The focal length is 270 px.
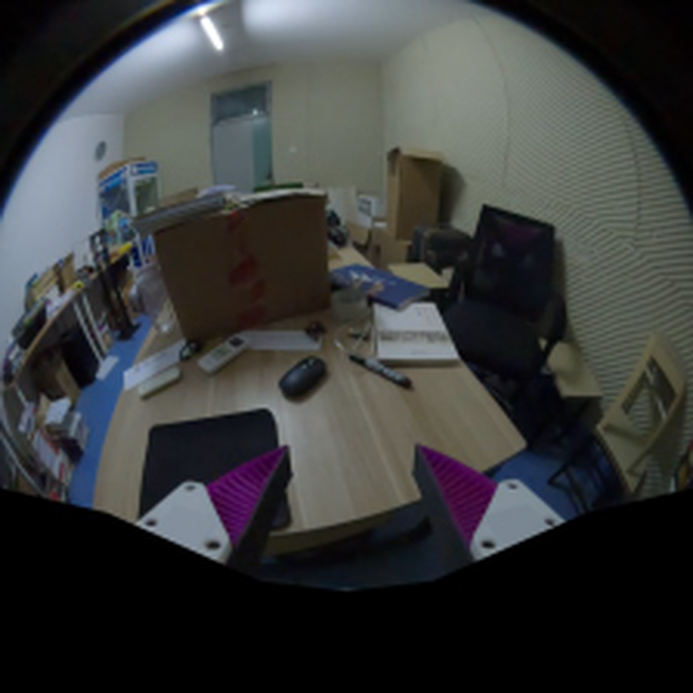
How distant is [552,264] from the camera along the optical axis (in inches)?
40.01

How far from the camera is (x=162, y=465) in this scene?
1.101ft

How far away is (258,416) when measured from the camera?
43.1 centimetres

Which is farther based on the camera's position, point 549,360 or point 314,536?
point 549,360

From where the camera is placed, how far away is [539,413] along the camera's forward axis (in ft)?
4.01

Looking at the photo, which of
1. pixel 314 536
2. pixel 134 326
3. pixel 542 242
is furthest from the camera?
pixel 134 326

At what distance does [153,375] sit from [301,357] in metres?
0.38

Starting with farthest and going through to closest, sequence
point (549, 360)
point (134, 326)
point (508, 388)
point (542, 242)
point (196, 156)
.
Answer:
point (196, 156) > point (134, 326) > point (508, 388) > point (542, 242) > point (549, 360)

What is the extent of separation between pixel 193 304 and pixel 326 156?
3544 mm

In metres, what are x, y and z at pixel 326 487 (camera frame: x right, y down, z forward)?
(-0.029, 0.196, 0.339)

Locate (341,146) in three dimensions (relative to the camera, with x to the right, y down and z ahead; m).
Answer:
(-0.072, -2.761, 3.009)

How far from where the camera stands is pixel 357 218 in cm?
306.1

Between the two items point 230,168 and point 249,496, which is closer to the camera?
point 249,496

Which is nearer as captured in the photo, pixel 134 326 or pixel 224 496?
pixel 224 496

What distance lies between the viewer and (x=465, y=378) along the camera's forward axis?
50.2 centimetres

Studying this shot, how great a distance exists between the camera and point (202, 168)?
2.74 metres

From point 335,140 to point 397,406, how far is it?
3.85m

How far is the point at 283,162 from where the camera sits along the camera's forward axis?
9.807 ft

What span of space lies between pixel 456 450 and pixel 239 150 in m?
4.03

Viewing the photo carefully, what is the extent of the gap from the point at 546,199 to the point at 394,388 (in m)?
1.45

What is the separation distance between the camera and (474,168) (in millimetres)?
1534

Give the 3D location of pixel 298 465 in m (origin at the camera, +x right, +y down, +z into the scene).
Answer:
(-0.071, 0.176, 0.367)

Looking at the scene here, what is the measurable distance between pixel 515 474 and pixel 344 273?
1.16 m
